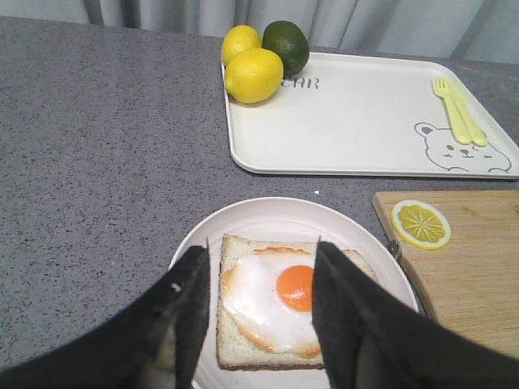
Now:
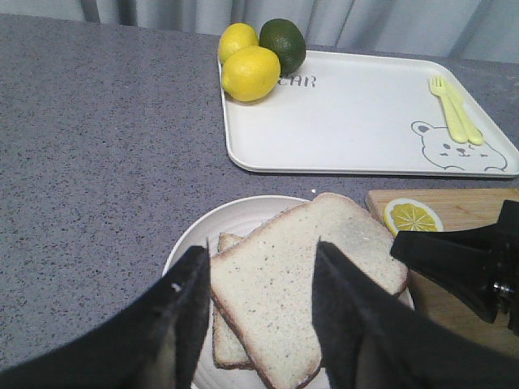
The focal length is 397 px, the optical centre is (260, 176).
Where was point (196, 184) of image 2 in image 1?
[200, 185]
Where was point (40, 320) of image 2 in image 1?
[45, 321]
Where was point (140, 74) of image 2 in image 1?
[144, 76]
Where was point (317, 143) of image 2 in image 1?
[320, 144]
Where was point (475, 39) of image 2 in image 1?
[478, 40]
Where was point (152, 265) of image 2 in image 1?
[156, 266]
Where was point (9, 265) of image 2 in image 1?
[14, 266]
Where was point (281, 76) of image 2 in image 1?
[284, 78]
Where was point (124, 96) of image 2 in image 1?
[128, 98]
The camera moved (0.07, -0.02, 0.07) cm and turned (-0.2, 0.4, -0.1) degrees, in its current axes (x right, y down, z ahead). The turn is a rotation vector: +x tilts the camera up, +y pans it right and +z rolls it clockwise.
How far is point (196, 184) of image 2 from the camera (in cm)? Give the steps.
Match in image 1: (200, 185)
Lens distortion: small
With the camera's turn undone = (200, 185) rotated by (0.2, -0.4, 0.1) degrees = (197, 184)
Disparity in x = 197 - 196 = 1 px, too small to triangulate
Depth by eye ≈ 40.4 cm
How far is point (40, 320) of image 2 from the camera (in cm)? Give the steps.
Match in image 1: (45, 321)
Lens distortion: small
With the camera's turn undone = (45, 321) rotated by (0.2, -0.4, 0.1) degrees = (41, 320)
Disparity in x = 41 - 40 = 1 px, too small to triangulate
Depth by eye ≈ 28.9 cm
